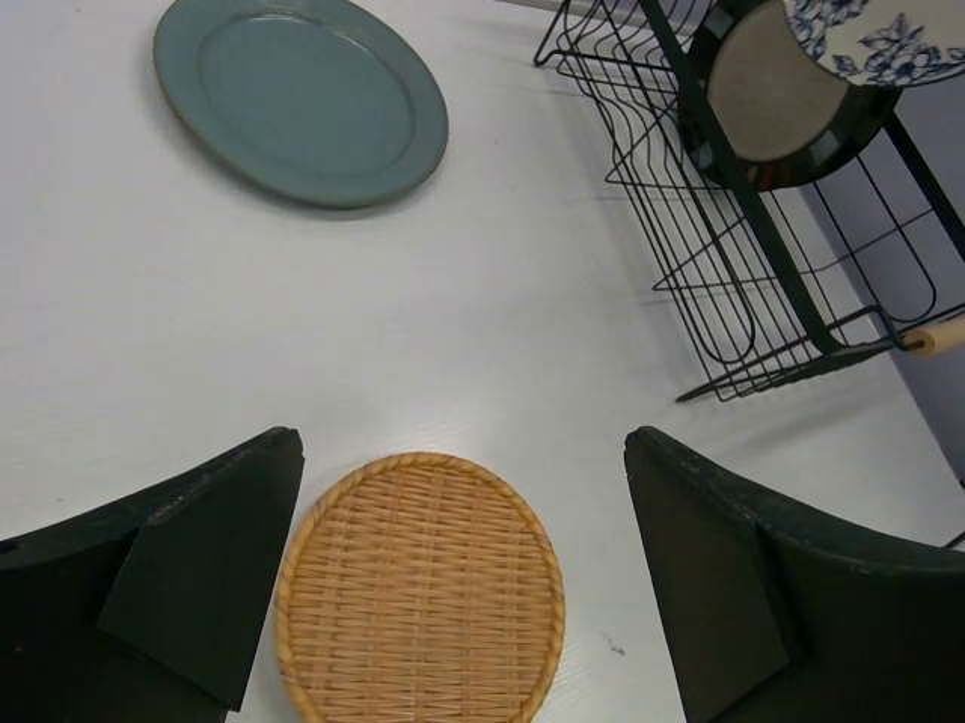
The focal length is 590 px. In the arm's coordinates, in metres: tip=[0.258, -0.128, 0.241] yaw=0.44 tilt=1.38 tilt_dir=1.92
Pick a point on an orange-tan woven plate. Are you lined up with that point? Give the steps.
Orange-tan woven plate: pixel (422, 588)
Where the gripper would land, going straight down: (314, 561)
Gap right in the picture ≈ 0.066 m
Gap up in the picture ≈ -0.010 m
Picture right, in the arm's axes = (cos(yaw), sin(yaw)) = (cos(0.44), sin(0.44)) = (0.905, 0.426)
Picture up, in the arm's axes = (-sin(yaw), cos(yaw)) = (-0.426, 0.905)
Move = gap right × picture right + gap up × picture up = 0.066 × (0.905, 0.426) + (-0.010) × (-0.426, 0.905) = (0.064, 0.019) m
Target = tip + move = (0.258, -0.128) + (0.064, 0.019) = (0.322, -0.109) m
Length of the move = √(0.064² + 0.019²) = 0.067 m
Lined up (within 0.02 m)? 0.067 ≥ 0.02, so no
